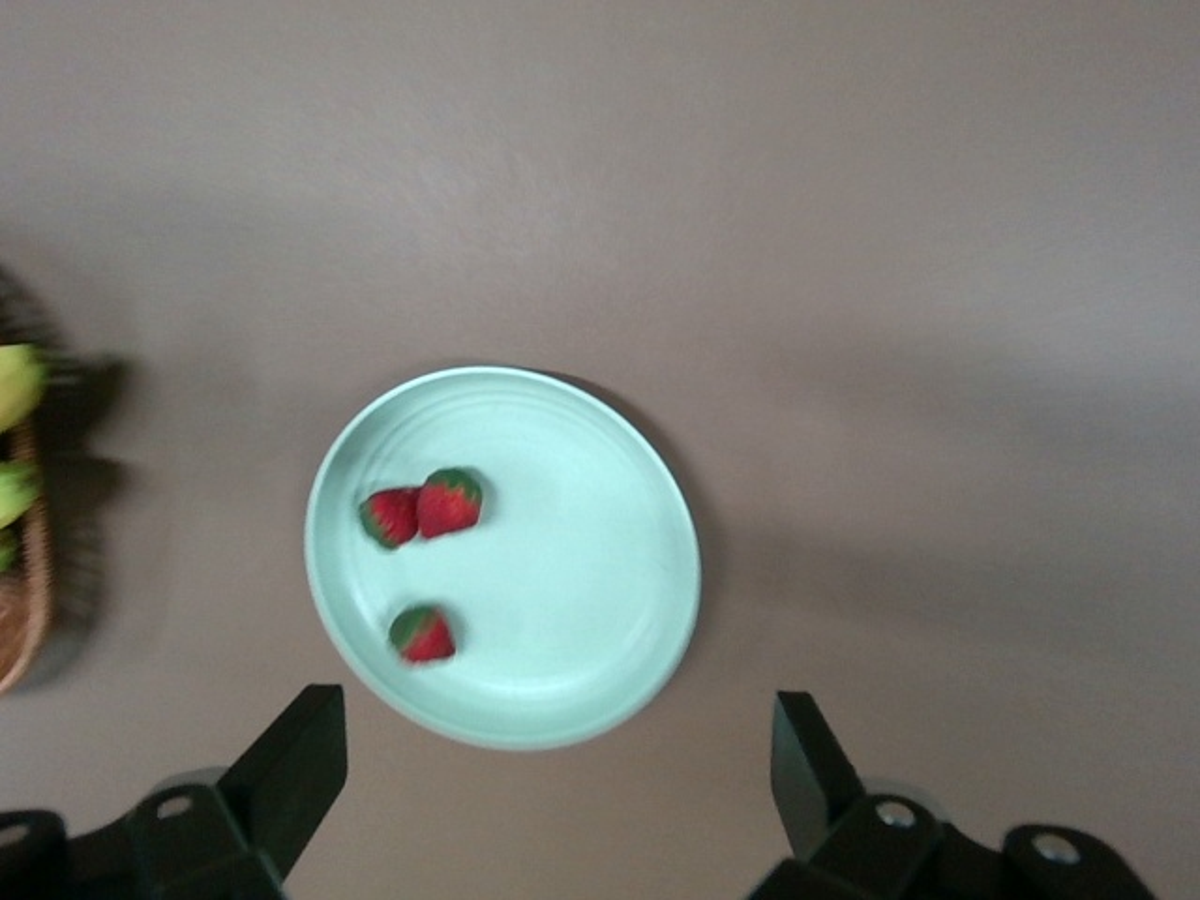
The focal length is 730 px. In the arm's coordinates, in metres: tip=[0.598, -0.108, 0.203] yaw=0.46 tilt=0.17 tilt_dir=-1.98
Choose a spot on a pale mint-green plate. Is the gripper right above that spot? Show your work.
Pale mint-green plate: pixel (569, 595)
Spot straight below the gripper: (637, 505)
Offset right in the image ≈ -0.036 m
Offset up in the image ≈ -0.049 m
Image right, in the arm's axes = (cos(yaw), sin(yaw)) = (cos(0.46), sin(0.46)) = (0.896, 0.444)
Image up, in the arm's axes = (-sin(yaw), cos(yaw)) = (-0.444, 0.896)
Move = offset right × image right + offset up × image up = -0.036 × (0.896, 0.444) + (-0.049) × (-0.444, 0.896) = (-0.010, -0.060) m
Goal = tip + move = (0.598, -0.108) + (-0.010, -0.060) = (0.588, -0.168) m
Distance to move = √((-0.010)² + (-0.060)²) = 0.061 m
Lined up (within 0.02 m)? 0.061 ≥ 0.02, so no
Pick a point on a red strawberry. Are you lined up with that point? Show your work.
Red strawberry: pixel (452, 495)
Spot straight below the gripper: (637, 505)
Offset right in the image ≈ -0.087 m
Offset up in the image ≈ 0.009 m
Image right, in the arm's axes = (cos(yaw), sin(yaw)) = (cos(0.46), sin(0.46)) = (0.896, 0.444)
Image up, in the arm's axes = (-sin(yaw), cos(yaw)) = (-0.444, 0.896)
Move = offset right × image right + offset up × image up = -0.087 × (0.896, 0.444) + 0.009 × (-0.444, 0.896) = (-0.082, -0.031) m
Goal = tip + move = (0.598, -0.108) + (-0.082, -0.031) = (0.516, -0.139) m
Distance to move = √((-0.082)² + (-0.031)²) = 0.088 m
Lined up (within 0.02 m)? 0.088 ≥ 0.02, so no
